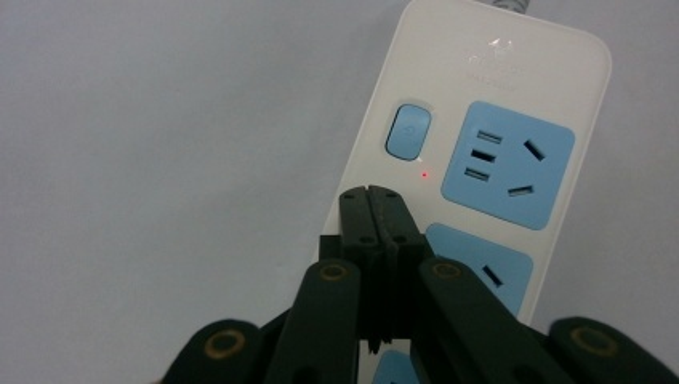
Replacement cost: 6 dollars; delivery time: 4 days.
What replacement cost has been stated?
The stated replacement cost is 6 dollars.
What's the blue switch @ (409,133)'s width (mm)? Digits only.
12
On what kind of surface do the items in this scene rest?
They rest on a plain, light grey surface.
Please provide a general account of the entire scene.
A white power strip with blue socket panels and a blue switch lies at an angle on a plain, pale surface. A small red light glows near the switch. The dark jaws of a gripper extend from the bottom of the view and cover part of the strip.
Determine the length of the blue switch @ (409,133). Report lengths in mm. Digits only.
18
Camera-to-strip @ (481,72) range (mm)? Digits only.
114
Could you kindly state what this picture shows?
The picture shows a black gripper positioned over a white power strip with blue sockets on a pale surface.
